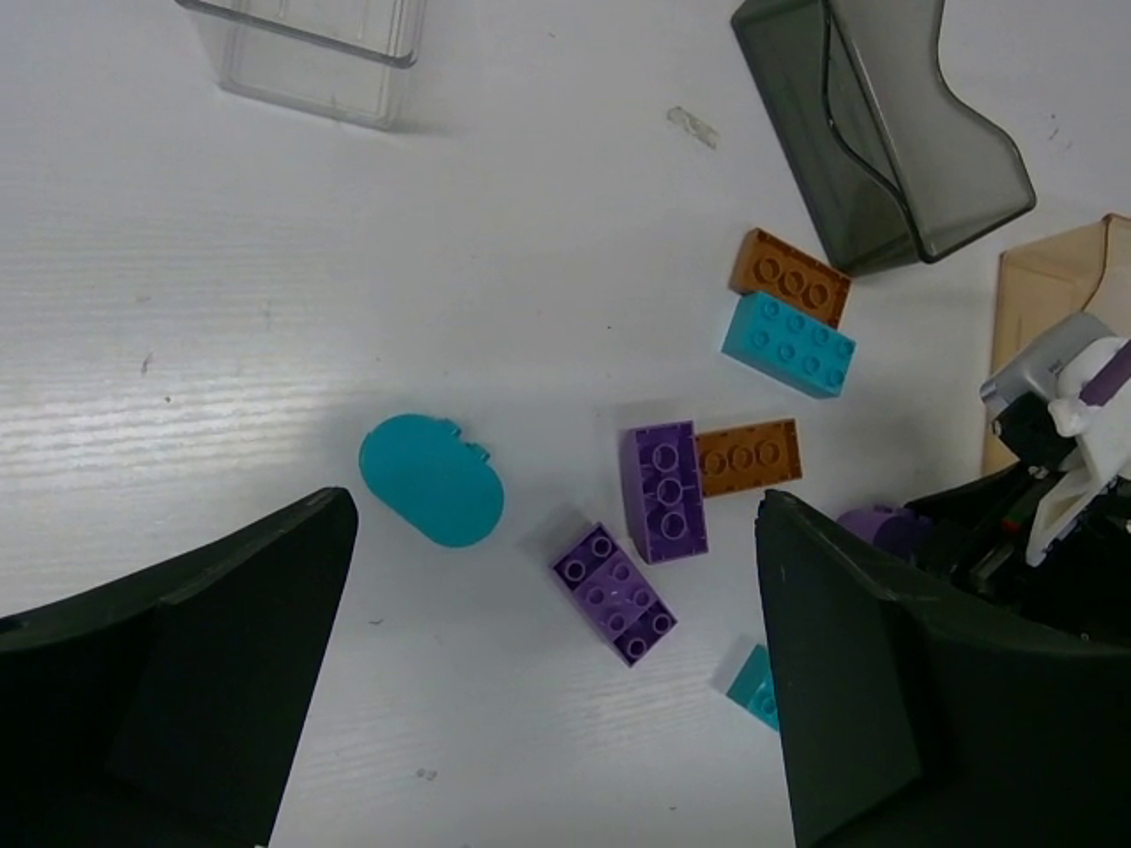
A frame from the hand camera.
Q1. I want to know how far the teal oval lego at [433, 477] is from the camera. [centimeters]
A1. approx. 28.0 centimeters

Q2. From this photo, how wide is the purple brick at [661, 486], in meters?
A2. approx. 0.036 meters

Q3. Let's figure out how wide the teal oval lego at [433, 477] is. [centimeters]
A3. approx. 3.8 centimeters

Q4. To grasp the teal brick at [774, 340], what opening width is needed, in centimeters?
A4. approx. 3.4 centimeters

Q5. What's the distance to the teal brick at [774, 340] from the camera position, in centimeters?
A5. approx. 34.5 centimeters

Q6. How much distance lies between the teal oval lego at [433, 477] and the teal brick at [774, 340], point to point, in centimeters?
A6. approx. 18.2 centimeters

